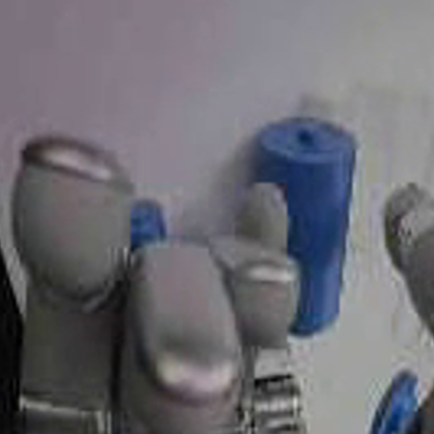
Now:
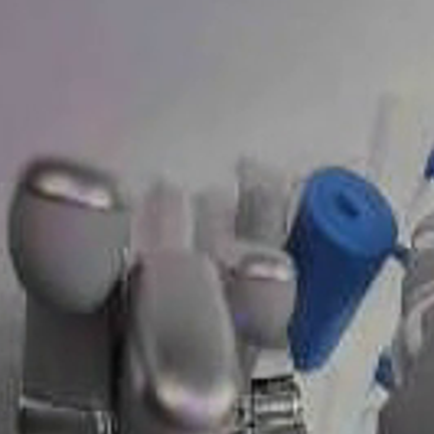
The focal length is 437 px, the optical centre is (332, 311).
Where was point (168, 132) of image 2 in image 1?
[303, 60]
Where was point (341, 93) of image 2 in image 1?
[418, 32]
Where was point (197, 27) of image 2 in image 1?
out of view
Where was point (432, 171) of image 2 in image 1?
out of view
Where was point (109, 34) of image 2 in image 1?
out of view
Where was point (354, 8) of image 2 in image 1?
out of view
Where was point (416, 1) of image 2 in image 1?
out of view
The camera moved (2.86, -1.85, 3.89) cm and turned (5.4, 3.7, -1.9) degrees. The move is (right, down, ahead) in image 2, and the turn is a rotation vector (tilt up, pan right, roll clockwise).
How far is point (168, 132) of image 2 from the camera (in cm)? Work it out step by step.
In image 1: (303, 60)
Lens distortion: too large to triangulate
Estimated depth ≈ 11.5 cm
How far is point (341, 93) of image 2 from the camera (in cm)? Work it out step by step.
In image 1: (418, 32)
Lens distortion: too large to triangulate
Estimated depth ≈ 16.9 cm
